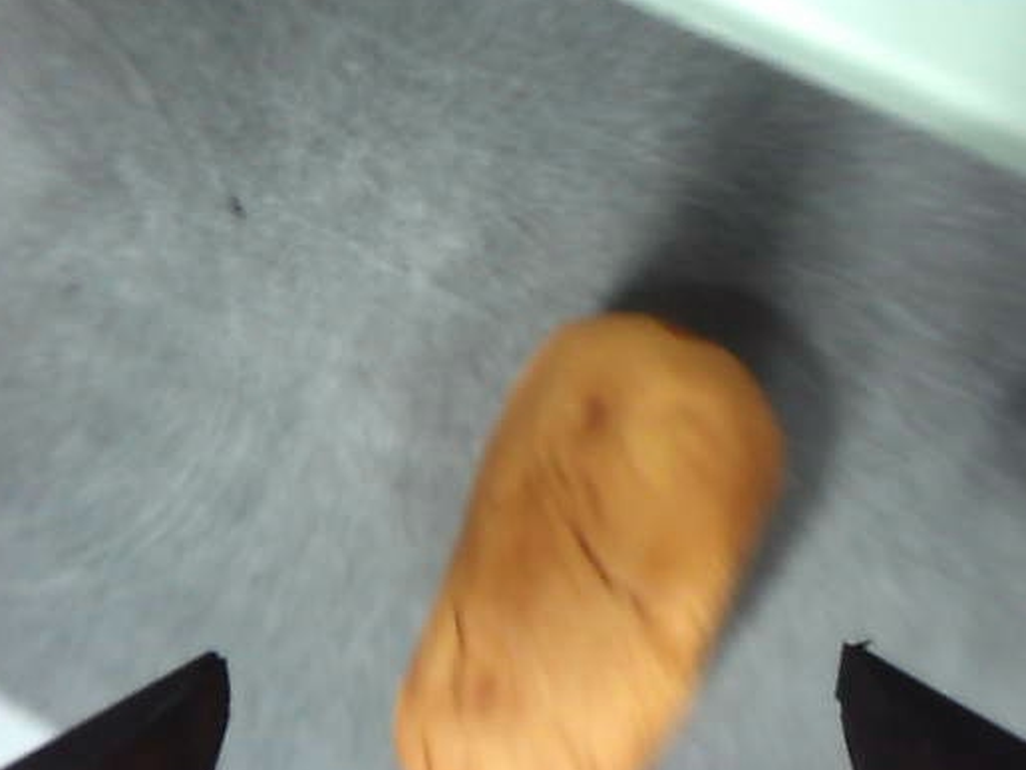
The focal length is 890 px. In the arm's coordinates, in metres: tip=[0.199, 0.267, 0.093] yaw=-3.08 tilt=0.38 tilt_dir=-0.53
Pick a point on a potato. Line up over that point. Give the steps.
Potato: at (629, 482)
Going straight down, the gripper lands at: (569, 644)
Gap right in the picture ≈ 0.008 m
Gap up in the picture ≈ 0.025 m
Picture right, in the arm's axes = (cos(yaw), sin(yaw)) = (cos(-3.08), sin(-3.08)) = (-0.998, -0.062)
Picture up, in the arm's axes = (-sin(yaw), cos(yaw)) = (0.062, -0.998)
Move = gap right * picture right + gap up * picture up = 0.008 * (-0.998, -0.062) + 0.025 * (0.062, -0.998) = (-0.006, -0.025) m
Target = tip + move = (0.199, 0.267) + (-0.006, -0.025) = (0.193, 0.242) m
Distance to move = sqrt((-0.006)^2 + (-0.025)^2) = 0.026 m
Lined up already (within 0.02 m)? 0.026 >= 0.02, so no
